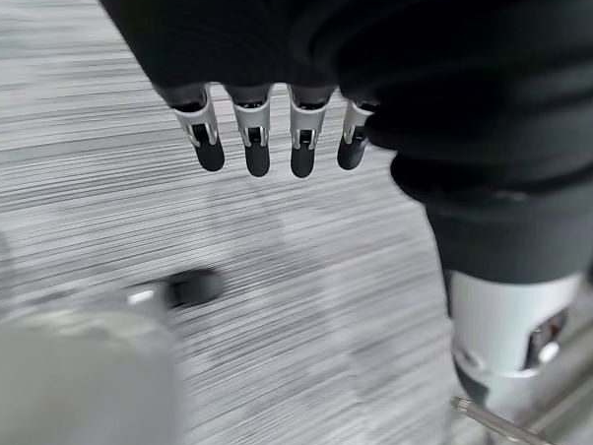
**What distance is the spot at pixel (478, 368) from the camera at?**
~12.8 centimetres

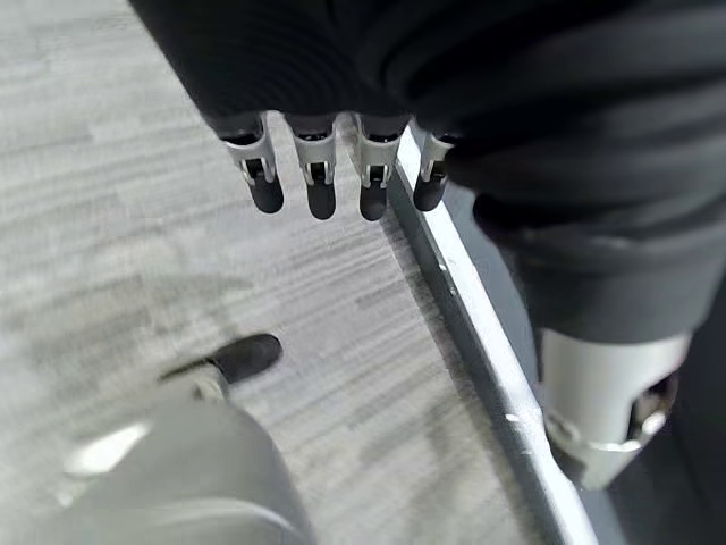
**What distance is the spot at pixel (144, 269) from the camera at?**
~54.8 centimetres

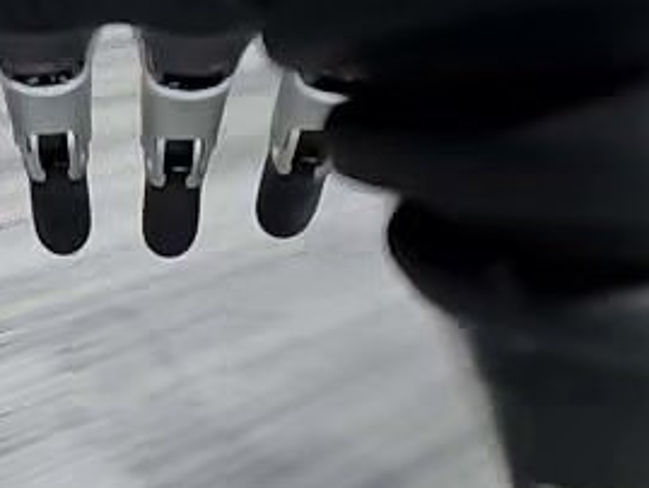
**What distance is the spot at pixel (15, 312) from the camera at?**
~58.9 centimetres

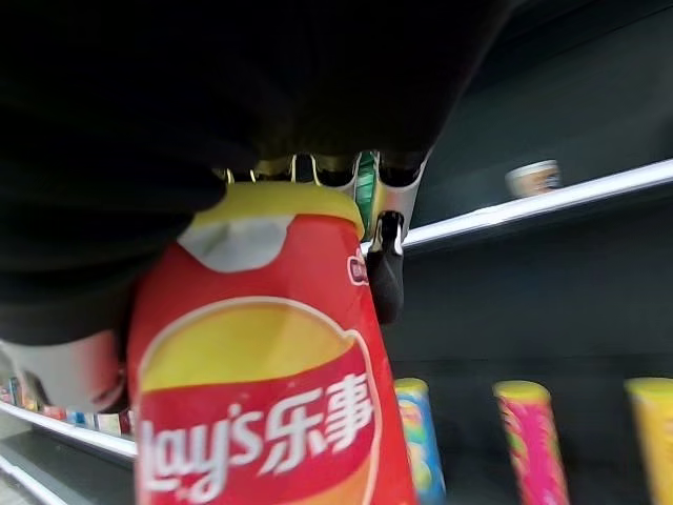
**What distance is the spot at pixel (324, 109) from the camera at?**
~7.2 centimetres

